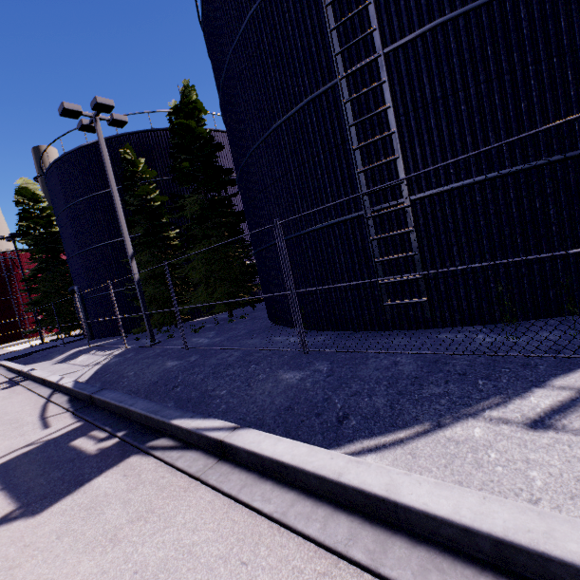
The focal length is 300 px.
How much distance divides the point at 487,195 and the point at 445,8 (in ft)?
11.9

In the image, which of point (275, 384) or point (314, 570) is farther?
point (275, 384)

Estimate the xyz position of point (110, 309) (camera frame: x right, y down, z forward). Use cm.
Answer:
(-1195, 134, 2004)

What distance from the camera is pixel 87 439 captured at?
5.22 meters

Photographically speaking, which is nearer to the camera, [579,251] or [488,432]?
[488,432]

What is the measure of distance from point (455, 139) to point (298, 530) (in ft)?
22.9

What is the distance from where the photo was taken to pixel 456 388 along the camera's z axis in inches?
167

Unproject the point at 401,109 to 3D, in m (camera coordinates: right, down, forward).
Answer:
(2.35, -3.83, 6.51)

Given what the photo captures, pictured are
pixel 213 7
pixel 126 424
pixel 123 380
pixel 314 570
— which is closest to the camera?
pixel 314 570

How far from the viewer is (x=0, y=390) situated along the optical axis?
36.3 ft

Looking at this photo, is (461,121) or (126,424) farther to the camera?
(461,121)

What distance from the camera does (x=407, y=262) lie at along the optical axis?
6966 mm

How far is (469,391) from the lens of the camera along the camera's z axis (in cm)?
411

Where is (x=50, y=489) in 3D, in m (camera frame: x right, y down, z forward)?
(-3.16, 2.63, 3.94)

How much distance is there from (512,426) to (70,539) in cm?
475

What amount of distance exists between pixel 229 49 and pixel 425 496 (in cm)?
1230

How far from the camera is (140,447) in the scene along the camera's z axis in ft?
14.6

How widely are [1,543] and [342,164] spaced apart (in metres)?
8.36

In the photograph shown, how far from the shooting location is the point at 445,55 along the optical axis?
236 inches

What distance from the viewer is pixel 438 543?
7.02ft

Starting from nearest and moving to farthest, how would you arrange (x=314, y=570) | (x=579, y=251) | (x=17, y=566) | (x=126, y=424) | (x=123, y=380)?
(x=314, y=570)
(x=17, y=566)
(x=579, y=251)
(x=126, y=424)
(x=123, y=380)

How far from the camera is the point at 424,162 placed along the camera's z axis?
6463 mm

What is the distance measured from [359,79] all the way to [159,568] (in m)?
8.64
